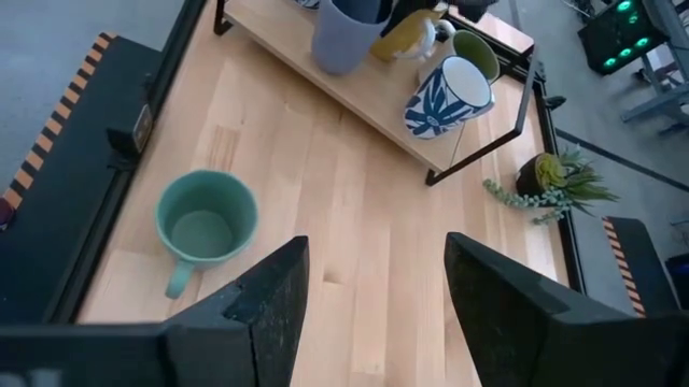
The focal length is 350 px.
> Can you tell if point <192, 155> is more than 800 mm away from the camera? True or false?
False
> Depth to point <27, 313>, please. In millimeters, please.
Approximately 314 mm
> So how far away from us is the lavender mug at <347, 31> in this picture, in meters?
Approximately 0.421 m
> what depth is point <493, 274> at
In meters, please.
Approximately 0.076 m
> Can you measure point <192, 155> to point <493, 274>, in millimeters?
Approximately 421 mm
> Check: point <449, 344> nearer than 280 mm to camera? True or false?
False
